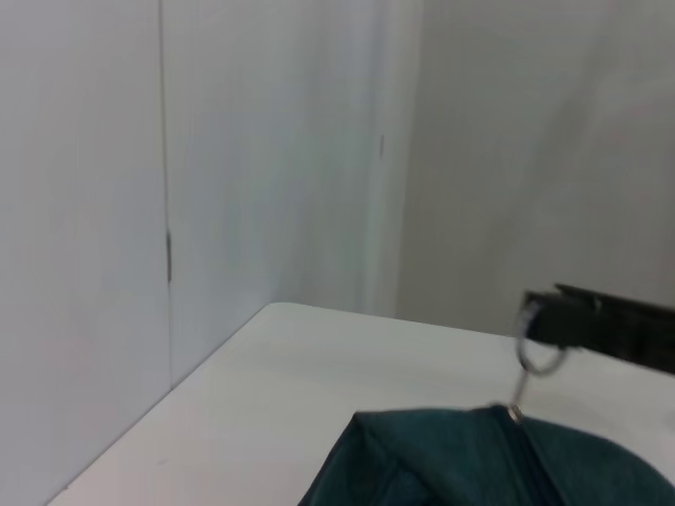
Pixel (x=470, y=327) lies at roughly 1.569 meters from the camera.
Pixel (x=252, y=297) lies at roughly 0.685 meters from the camera.
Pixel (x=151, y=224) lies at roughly 0.474 meters from the camera.
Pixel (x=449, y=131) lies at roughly 1.449 meters from the camera.
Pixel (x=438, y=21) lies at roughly 1.391 meters from the camera.
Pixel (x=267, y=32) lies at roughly 0.612 meters from the camera.
